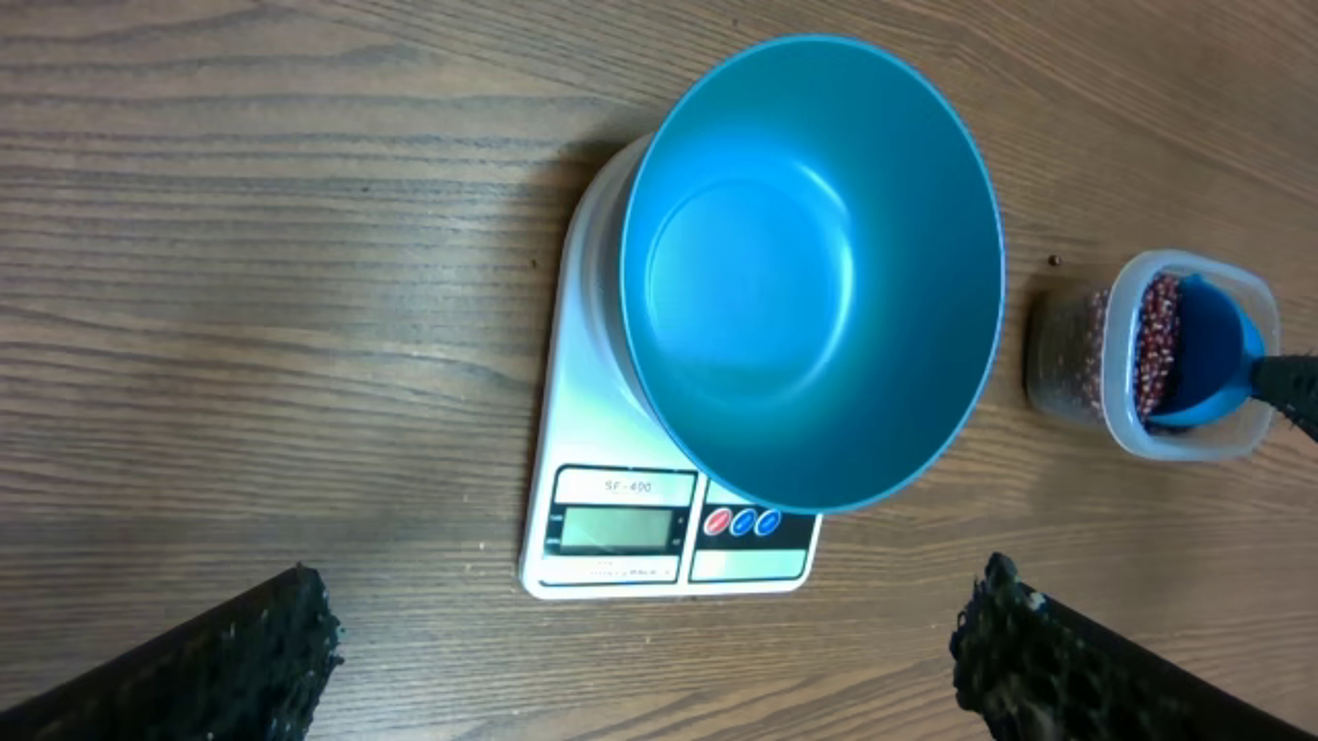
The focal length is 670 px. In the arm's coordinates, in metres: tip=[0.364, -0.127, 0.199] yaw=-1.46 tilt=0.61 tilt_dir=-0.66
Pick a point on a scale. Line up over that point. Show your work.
Scale: at (643, 532)
Going straight down, the gripper lands at: (444, 435)
Error right in the image: about 0.085 m
Error up in the image: about -0.046 m
Image right, in the arm's axes = (cos(yaw), sin(yaw)) = (cos(-1.46), sin(-1.46)) = (0.111, -0.994)
Image up, in the arm's axes = (-sin(yaw), cos(yaw)) = (0.994, 0.111)
Move = error right * image right + error up * image up = 0.085 * (0.111, -0.994) + (-0.046) * (0.994, 0.111) = (-0.036, -0.090) m
Goal = tip + move = (0.364, -0.127) + (-0.036, -0.090) = (0.328, -0.217) m
Length of the move = sqrt((-0.036)^2 + (-0.090)^2) = 0.097 m
Lined up before the move (within 0.02 m)? 0.097 >= 0.02, so no
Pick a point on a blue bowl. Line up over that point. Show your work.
Blue bowl: at (812, 266)
Going straight down, the gripper lands at: (444, 435)
Error right in the image: about 0.156 m
Error up in the image: about 0.076 m
Image right, in the arm's axes = (cos(yaw), sin(yaw)) = (cos(-1.46), sin(-1.46)) = (0.111, -0.994)
Image up, in the arm's axes = (-sin(yaw), cos(yaw)) = (0.994, 0.111)
Move = error right * image right + error up * image up = 0.156 * (0.111, -0.994) + 0.076 * (0.994, 0.111) = (0.093, -0.147) m
Goal = tip + move = (0.364, -0.127) + (0.093, -0.147) = (0.457, -0.274) m
Length of the move = sqrt(0.093^2 + (-0.147)^2) = 0.174 m
Lined up before the move (within 0.02 m)? 0.174 >= 0.02, so no
